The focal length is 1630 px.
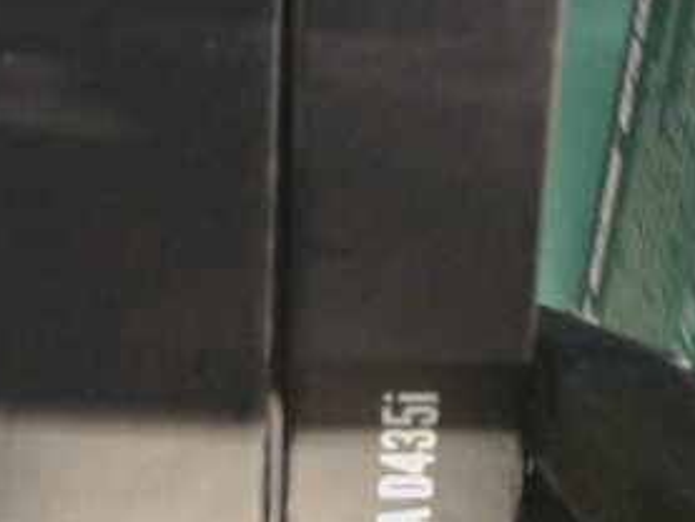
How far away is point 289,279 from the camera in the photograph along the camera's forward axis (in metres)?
0.13

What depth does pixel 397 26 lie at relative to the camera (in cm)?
11.9

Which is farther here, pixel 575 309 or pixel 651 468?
pixel 575 309

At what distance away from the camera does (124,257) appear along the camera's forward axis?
4.90 inches

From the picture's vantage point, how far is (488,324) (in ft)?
0.42

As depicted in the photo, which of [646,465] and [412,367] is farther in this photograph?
[412,367]

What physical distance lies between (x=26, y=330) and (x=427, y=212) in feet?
0.11

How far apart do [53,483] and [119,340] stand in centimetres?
1.4

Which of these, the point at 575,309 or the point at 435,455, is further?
the point at 575,309

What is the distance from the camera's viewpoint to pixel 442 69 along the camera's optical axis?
0.12 meters

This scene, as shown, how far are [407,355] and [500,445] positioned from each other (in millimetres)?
11

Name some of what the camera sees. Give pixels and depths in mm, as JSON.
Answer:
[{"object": "black box", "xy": [214, 119], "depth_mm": 120}]

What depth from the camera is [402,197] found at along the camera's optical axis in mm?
124

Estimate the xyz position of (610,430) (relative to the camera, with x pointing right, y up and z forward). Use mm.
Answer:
(18, -12, 116)

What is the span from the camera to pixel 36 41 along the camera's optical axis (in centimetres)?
11.8

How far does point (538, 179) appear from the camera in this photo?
0.407 feet

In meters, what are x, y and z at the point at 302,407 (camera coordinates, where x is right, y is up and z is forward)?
(-0.004, -0.012, 0.131)

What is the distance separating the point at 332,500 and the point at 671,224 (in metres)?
0.14
